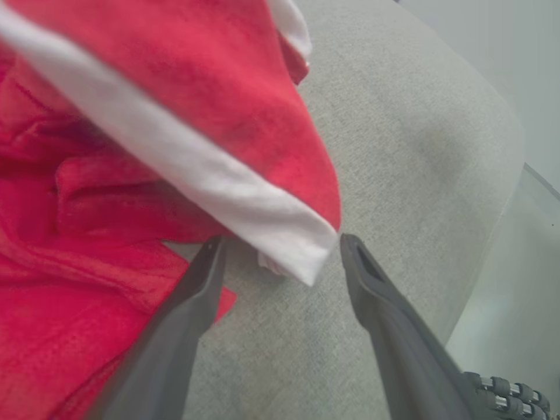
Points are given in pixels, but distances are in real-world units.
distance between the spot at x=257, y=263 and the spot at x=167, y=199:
52 millimetres
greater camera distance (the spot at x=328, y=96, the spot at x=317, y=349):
the spot at x=328, y=96
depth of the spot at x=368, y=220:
169 millimetres
